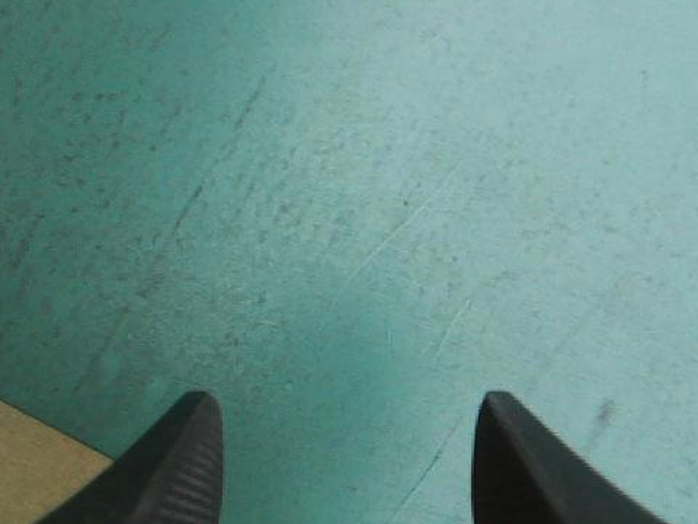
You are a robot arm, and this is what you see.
Next: point <547, 433> or point <439, 163>, which is closer to the camera?
Answer:
point <547, 433>
Distance of point <550, 149> from the lens? Measure in inches.
Answer:
12.1
Depth reading at point <223, 89>? Measure in inches.
Answer:
12.1
Depth of point <119, 370> from the viewer? Measure in inches.
Answer:
11.8
Point <471, 131> — depth? Measure in inches.
Answer:
12.1
Please compute the straight-line distance between point <90, 319> and point <550, 149>. Measure in inches.
Answer:
8.1
I'd like the distance from the camera to point <90, 319>. Measure in inches.
Answer:
11.8
